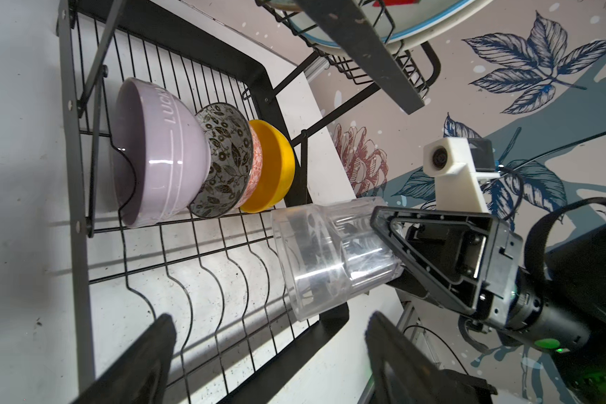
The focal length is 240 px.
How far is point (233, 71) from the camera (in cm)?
42.2
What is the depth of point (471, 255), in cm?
16.3
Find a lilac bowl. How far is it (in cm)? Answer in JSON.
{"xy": [158, 135], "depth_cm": 16.3}
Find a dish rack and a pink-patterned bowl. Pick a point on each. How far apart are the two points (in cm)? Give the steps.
Dish rack: at (246, 345), depth ≈ 27.2 cm
Pink-patterned bowl: at (257, 162), depth ≈ 23.8 cm
Difference across the image ≈ 19.2 cm
Depth difference = 27.2 - 23.8 = 3.4 cm
Total distance = √(difference across the image² + depth difference²) = √(19.2² + 3.4²) = 19.5 cm
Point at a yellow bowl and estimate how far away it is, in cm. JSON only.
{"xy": [276, 177], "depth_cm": 27.3}
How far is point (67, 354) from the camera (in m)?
0.178
